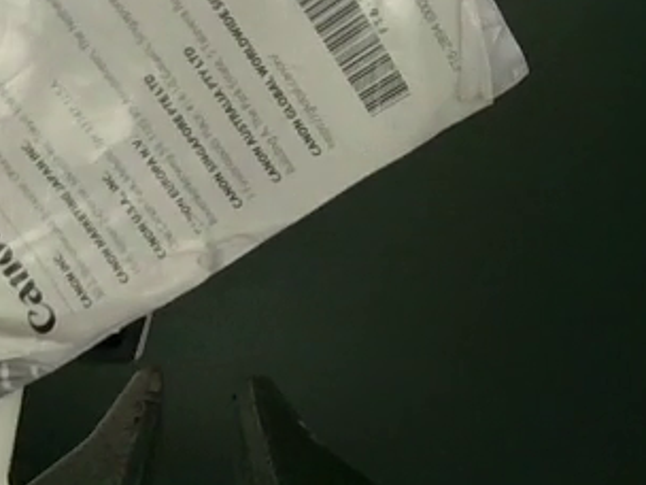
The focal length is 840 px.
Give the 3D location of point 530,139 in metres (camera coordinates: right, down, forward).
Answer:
(0.051, -0.026, 0.218)

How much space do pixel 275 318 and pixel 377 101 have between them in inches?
2.64

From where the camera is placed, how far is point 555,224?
22.9 cm

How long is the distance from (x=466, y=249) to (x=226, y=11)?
91mm

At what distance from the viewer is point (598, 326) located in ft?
0.803

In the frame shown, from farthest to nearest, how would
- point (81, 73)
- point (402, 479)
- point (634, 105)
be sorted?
point (402, 479), point (634, 105), point (81, 73)

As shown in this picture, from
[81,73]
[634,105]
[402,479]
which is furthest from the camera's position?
[402,479]

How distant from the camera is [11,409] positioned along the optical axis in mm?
231

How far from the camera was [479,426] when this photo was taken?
10.03 inches

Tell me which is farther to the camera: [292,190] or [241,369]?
[241,369]

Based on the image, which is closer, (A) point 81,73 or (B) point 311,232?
(A) point 81,73

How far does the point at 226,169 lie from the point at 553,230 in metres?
0.091

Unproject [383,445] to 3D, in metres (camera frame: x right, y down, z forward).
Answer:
(0.018, 0.061, 0.253)

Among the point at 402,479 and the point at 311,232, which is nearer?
the point at 311,232

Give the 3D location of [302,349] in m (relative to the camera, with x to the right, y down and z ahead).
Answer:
(-0.006, 0.030, 0.234)

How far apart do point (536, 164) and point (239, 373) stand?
0.317 feet

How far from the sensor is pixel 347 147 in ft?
0.652

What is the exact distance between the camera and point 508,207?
225mm

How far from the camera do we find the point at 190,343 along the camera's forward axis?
0.748 feet

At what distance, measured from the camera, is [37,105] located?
187mm

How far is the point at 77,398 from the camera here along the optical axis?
23.0 cm

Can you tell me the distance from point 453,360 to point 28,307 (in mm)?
119

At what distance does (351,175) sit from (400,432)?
0.090 metres
